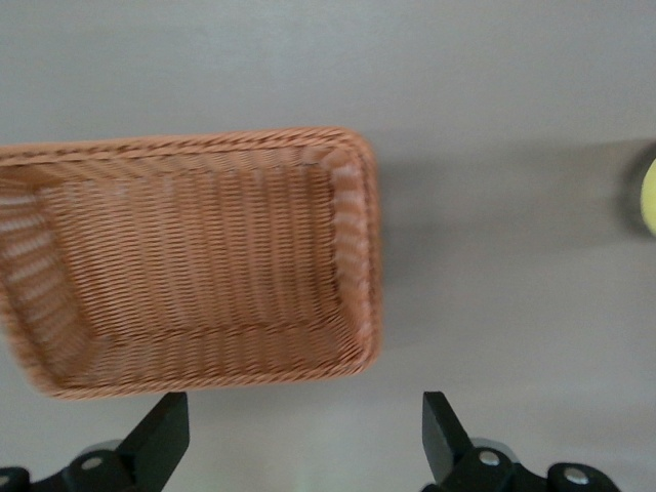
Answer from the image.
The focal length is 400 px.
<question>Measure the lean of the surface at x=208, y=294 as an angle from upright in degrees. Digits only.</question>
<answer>89</answer>
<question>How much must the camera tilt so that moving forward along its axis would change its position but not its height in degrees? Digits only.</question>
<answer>70</answer>
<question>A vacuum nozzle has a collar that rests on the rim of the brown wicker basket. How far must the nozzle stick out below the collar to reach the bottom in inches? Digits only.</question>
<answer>2.2</answer>
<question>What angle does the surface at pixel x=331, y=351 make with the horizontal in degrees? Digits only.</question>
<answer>66</answer>
